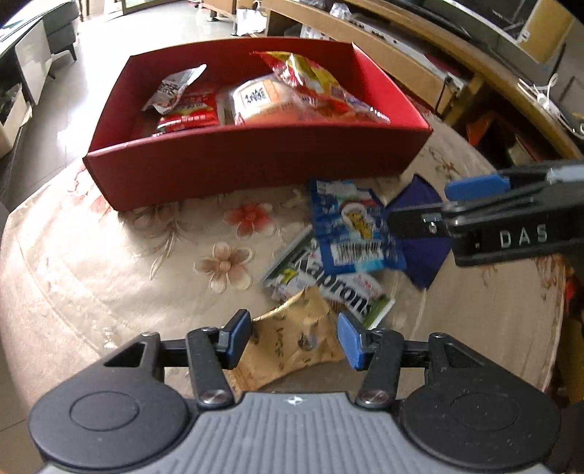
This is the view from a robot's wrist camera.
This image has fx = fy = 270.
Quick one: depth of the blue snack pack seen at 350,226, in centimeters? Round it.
20 cm

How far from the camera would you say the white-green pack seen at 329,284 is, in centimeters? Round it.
18 cm

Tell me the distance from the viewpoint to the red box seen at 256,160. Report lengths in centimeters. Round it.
19 cm

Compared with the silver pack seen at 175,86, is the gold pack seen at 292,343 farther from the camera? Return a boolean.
false

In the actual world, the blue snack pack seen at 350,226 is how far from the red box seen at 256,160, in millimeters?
87 mm

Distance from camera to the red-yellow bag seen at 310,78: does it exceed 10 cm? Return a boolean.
true

